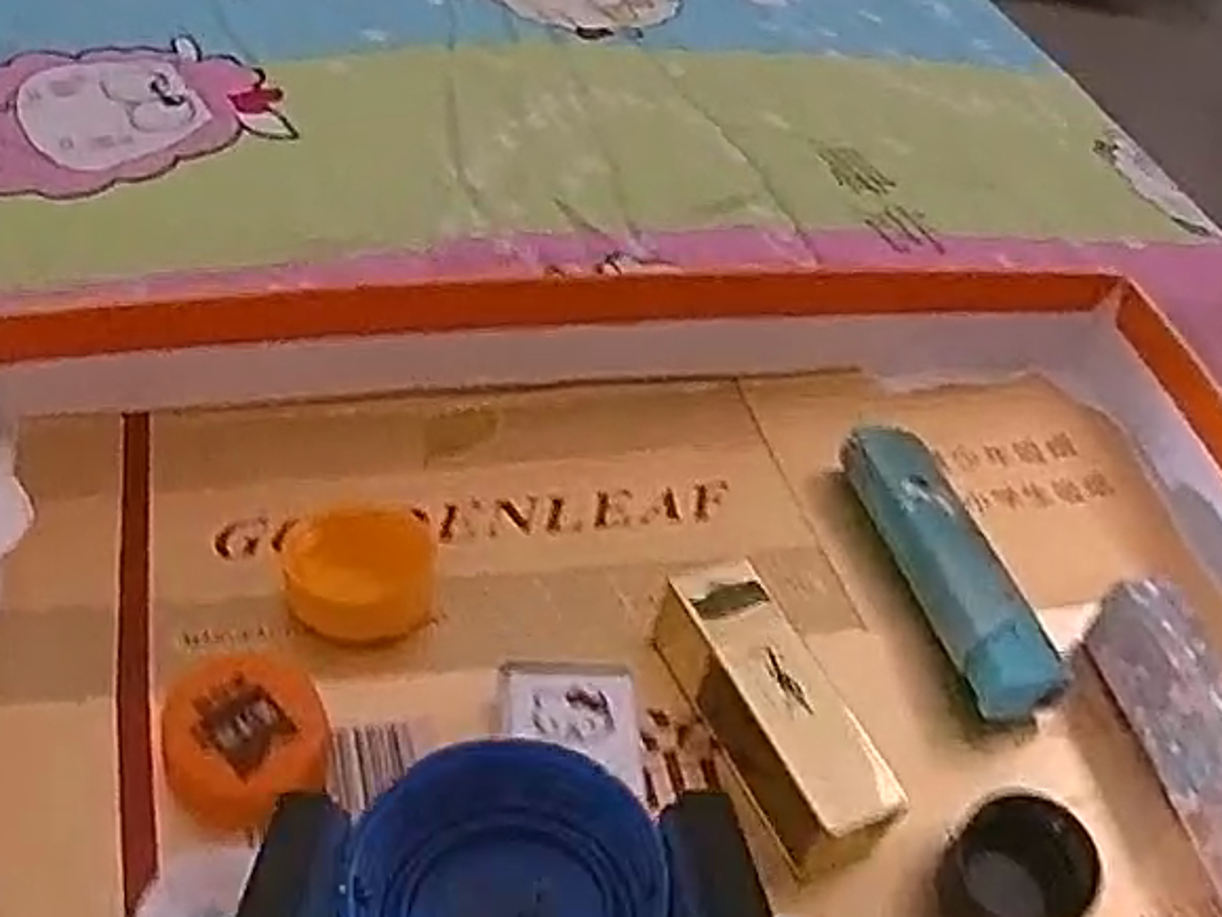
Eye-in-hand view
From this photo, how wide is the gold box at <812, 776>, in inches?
Something like 0.9 in.

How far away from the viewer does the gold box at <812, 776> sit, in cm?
The gold box at <812, 776> sits about 21.8 cm away.

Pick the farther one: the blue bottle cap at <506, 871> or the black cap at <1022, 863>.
I'd go with the black cap.

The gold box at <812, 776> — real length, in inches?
2.4 in end to end.

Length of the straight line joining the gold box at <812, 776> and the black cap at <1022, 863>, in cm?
Looks like 4.8 cm.

